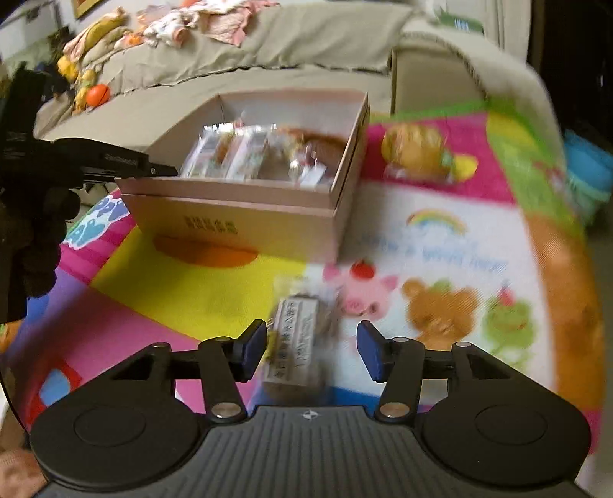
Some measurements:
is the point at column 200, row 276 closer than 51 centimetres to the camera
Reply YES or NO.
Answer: YES
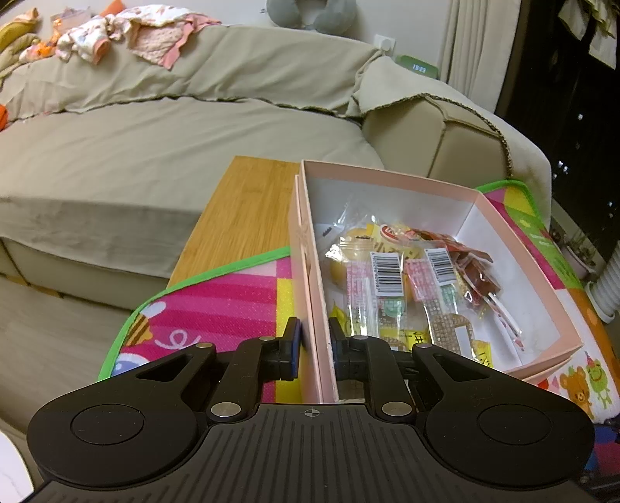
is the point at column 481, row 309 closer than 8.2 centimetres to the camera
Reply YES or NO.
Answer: NO
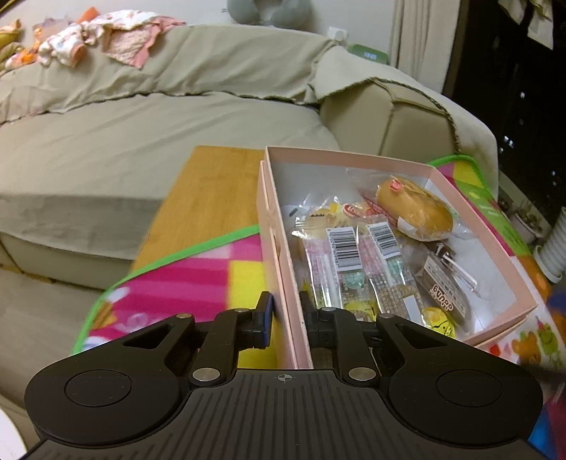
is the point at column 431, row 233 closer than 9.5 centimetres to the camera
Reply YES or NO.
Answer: NO
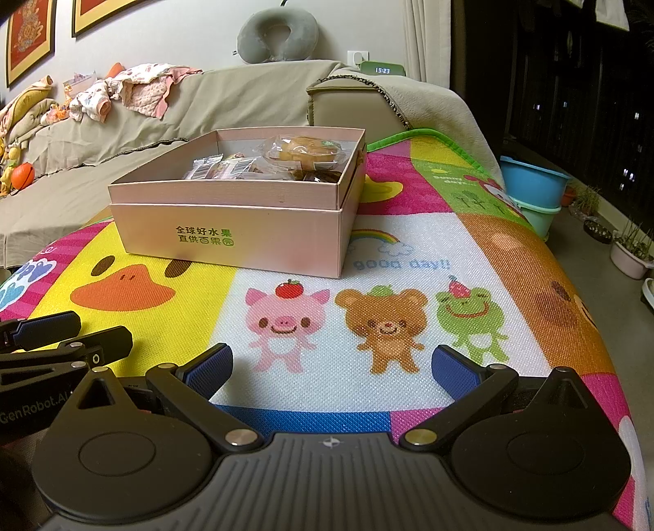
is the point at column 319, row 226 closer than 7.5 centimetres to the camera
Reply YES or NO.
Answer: NO
